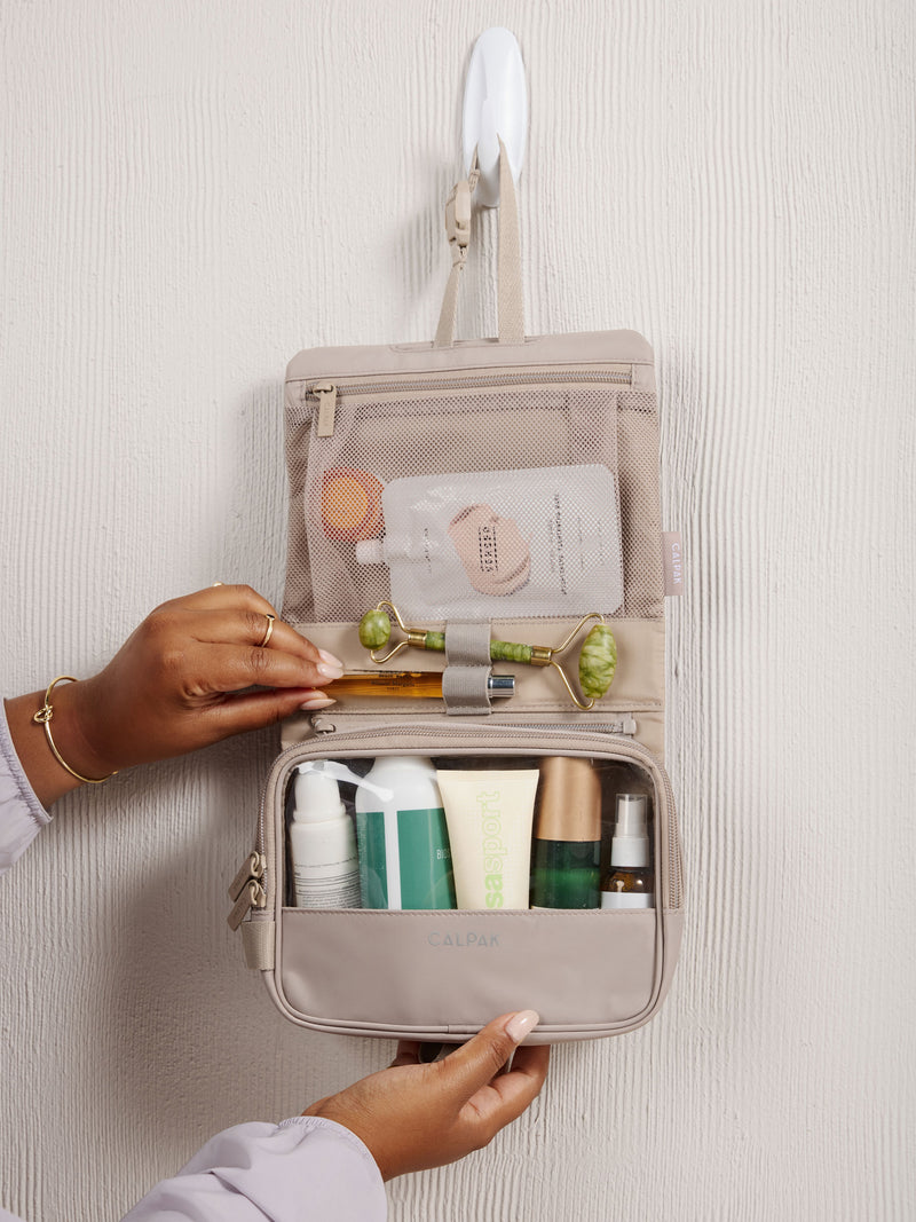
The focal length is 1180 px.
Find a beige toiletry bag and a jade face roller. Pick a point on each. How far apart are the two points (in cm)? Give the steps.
Beige toiletry bag: at (474, 567), depth ≈ 66.9 cm
Jade face roller: at (506, 649), depth ≈ 65.8 cm
Difference across the image ≈ 4.9 cm
Depth difference = 66.9 - 65.8 = 1.1 cm
Straight-line distance = √(difference across the image² + depth difference²) = √(4.9² + 1.1²) = 5.0 cm
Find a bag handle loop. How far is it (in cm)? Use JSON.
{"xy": [504, 257], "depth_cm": 70.7}
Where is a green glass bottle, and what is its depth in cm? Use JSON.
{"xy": [567, 836], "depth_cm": 63.4}
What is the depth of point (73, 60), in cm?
77.9
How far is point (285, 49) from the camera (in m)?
0.760
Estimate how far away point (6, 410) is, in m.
0.786
